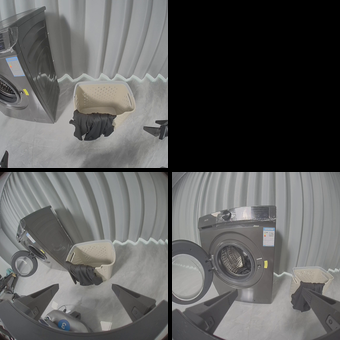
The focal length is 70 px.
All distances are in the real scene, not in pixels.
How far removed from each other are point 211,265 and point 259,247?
41.3 centimetres

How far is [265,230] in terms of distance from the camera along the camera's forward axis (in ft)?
1.221

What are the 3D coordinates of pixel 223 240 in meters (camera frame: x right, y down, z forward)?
(-0.228, -0.109, 0.454)

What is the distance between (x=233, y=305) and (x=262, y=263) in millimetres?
583

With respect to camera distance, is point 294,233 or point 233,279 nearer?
point 233,279

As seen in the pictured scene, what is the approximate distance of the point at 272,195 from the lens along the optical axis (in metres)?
0.699

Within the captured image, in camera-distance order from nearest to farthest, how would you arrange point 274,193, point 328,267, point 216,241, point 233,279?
point 216,241, point 233,279, point 274,193, point 328,267

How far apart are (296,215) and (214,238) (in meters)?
0.994

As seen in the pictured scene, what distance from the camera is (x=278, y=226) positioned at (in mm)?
850

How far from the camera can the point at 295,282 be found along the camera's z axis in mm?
494

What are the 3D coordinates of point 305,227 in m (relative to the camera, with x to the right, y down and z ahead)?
(0.709, -0.430, 0.774)

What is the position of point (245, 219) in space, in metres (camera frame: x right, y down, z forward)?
(-0.063, -0.204, 0.361)

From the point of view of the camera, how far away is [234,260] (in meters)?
0.773

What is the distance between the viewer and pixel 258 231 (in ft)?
1.246

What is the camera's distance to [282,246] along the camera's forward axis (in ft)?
2.914

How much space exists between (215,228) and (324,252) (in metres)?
1.490

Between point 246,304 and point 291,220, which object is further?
point 291,220

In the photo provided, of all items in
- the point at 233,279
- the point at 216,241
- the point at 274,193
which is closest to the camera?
the point at 216,241

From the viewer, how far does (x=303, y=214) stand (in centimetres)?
73.2

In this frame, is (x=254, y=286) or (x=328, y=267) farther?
(x=328, y=267)

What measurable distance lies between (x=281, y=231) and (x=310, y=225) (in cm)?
46.1

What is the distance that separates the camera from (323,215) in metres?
0.605

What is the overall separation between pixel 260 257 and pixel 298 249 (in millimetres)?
737
